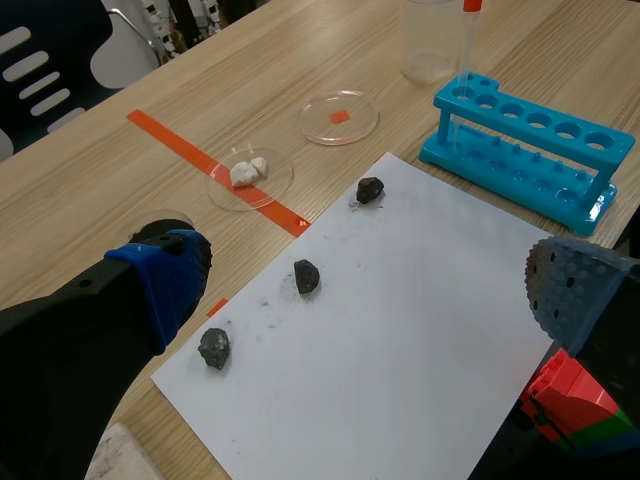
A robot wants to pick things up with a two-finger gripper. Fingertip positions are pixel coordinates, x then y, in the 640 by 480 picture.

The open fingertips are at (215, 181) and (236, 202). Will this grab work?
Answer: No

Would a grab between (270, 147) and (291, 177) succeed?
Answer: No

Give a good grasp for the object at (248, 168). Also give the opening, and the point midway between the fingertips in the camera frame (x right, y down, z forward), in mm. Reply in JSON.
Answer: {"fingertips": [[223, 187], [275, 162]], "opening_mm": 59, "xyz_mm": [-76, -75, 406]}

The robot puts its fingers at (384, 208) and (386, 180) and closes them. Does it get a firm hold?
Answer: No

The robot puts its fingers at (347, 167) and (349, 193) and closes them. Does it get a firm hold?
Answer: No

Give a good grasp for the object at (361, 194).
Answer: [[366, 214], [368, 175]]

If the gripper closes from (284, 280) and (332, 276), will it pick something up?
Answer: Yes

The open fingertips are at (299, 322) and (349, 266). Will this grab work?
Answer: No

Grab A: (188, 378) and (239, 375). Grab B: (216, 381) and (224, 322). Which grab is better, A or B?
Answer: B

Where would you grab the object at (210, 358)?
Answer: [[194, 351], [243, 350]]

